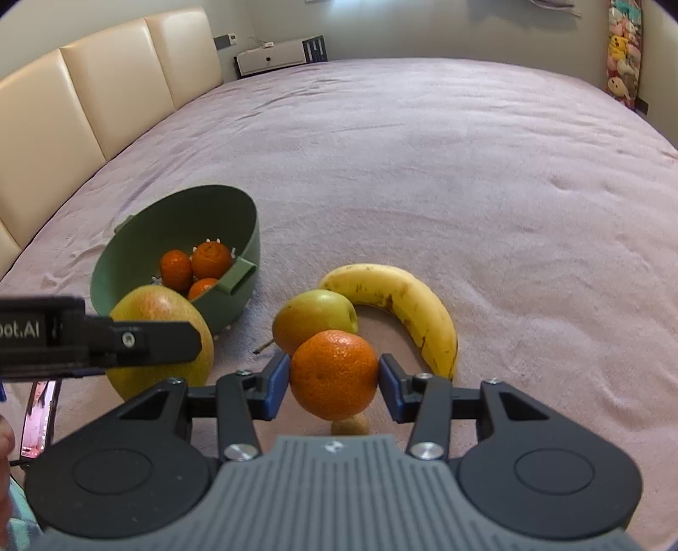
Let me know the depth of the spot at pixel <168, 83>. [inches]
In camera coordinates, the spot at pixel <168, 83> has a depth of 42.0 in.
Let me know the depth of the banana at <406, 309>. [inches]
In camera coordinates, the banana at <406, 309> has a depth of 9.9 in.
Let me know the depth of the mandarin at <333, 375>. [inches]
In camera coordinates, the mandarin at <333, 375> has a depth of 4.9 in.
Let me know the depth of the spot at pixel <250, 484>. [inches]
In camera coordinates, the spot at pixel <250, 484> has a depth of 1.9 in.
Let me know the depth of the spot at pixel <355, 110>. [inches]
In camera coordinates, the spot at pixel <355, 110> has a depth of 26.4 in.
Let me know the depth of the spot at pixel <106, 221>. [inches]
In camera coordinates, the spot at pixel <106, 221> has a depth of 21.1 in.
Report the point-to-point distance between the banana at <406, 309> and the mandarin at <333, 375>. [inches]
The estimated distance from the mandarin at <333, 375> to the banana at <406, 309> is 5.6 in.
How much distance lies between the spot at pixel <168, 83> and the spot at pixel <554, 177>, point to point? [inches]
Between the spot at pixel <168, 83> and the spot at pixel <554, 177>, the distance is 58.3 in.
